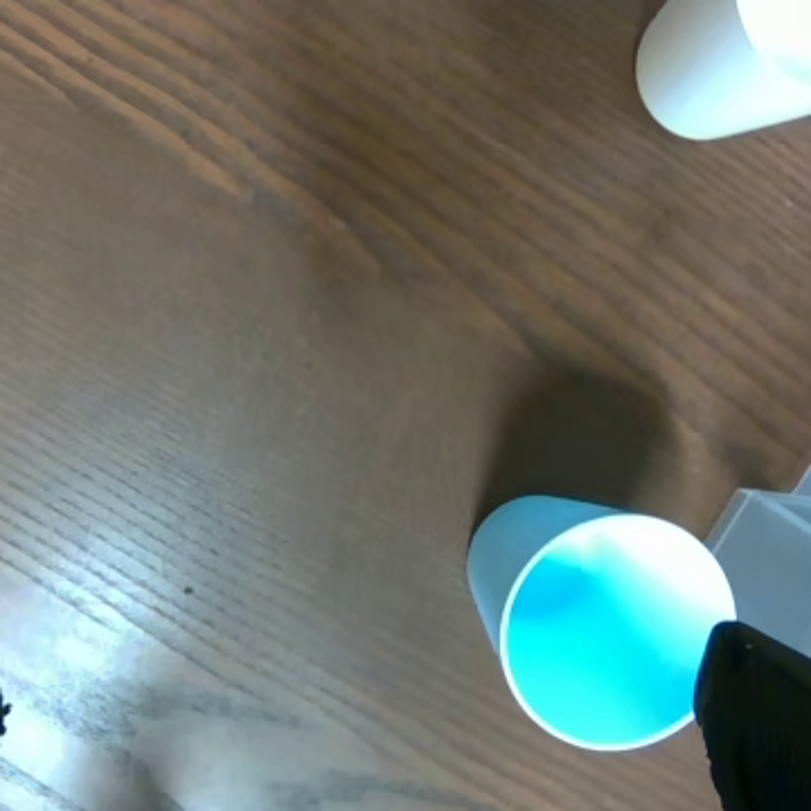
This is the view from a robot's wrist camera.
Which way must you shift to be aligned with the cup at pixel (751, 64): left or right? Answer: right
In the approach direction, what's the distance between the fingertips and the cup at pixel (751, 64)? Answer: approximately 17.8 centimeters
Gripper-frame vertical error to the cup at pixel (751, 64)? Answer: up 6.8 centimeters
